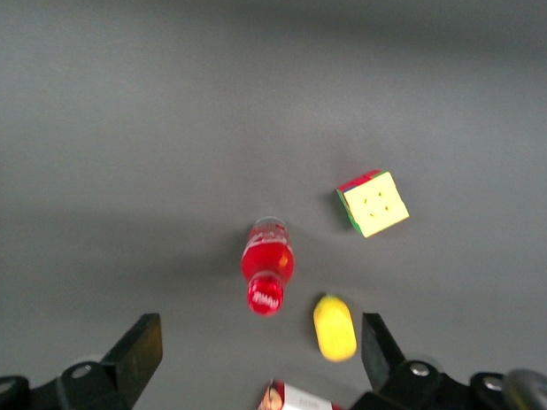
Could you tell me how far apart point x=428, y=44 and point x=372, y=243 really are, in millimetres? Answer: ~237 millimetres
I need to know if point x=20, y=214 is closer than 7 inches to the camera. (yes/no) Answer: No.
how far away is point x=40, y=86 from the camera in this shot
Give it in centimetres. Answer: Maybe 38 centimetres.
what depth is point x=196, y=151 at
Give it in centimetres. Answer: I'd say 39 centimetres.
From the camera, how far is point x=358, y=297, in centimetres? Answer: 42 centimetres from the camera.
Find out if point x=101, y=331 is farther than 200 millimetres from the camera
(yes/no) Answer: Yes.
